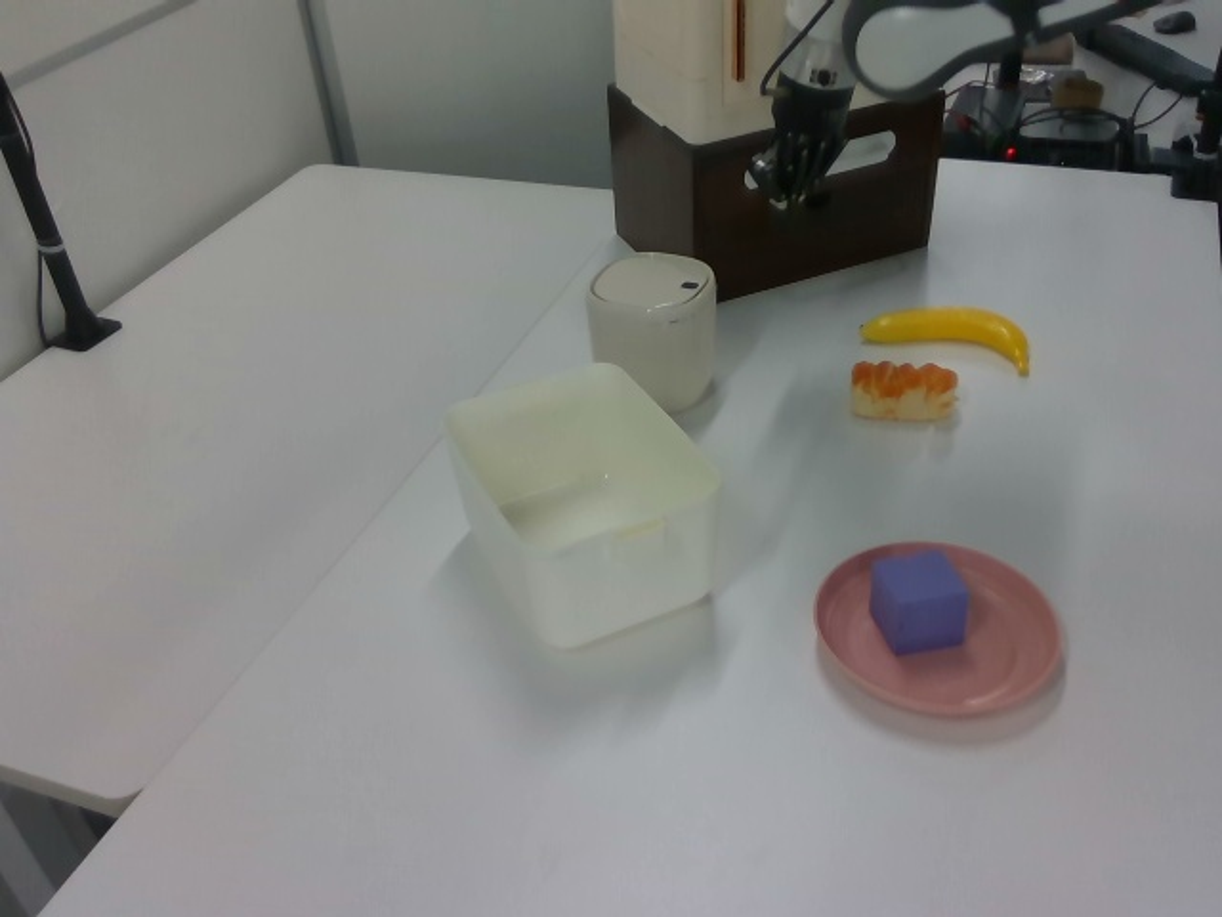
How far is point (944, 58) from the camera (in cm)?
93.0
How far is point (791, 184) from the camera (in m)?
1.206
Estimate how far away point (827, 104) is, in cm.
110.9
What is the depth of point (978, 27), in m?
0.907
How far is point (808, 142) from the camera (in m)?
1.162
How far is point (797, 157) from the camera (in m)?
1.175
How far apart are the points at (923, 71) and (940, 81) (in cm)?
2.1
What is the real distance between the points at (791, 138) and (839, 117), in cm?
5.0
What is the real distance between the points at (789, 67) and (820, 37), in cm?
4.8
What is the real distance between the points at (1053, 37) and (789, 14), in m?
0.265
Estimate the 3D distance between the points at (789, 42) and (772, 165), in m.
0.121
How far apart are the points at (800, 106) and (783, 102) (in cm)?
2.2
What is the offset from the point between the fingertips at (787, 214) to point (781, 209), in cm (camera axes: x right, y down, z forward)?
-0.9, -0.2, -1.9
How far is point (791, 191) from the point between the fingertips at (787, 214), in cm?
4.6
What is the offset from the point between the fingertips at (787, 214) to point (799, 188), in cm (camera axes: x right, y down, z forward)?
0.5, -1.9, -4.3
